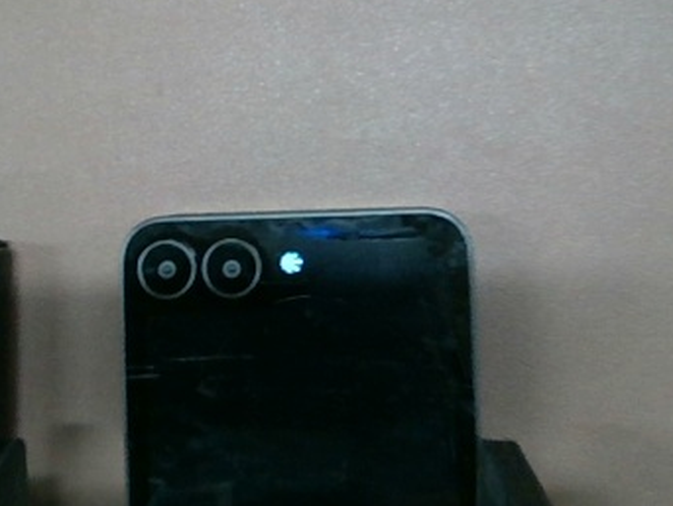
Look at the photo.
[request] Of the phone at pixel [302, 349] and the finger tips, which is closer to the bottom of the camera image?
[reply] The finger tips.
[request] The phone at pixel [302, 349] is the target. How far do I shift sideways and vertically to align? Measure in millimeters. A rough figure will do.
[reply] 10 mm to the right, 28 mm up.
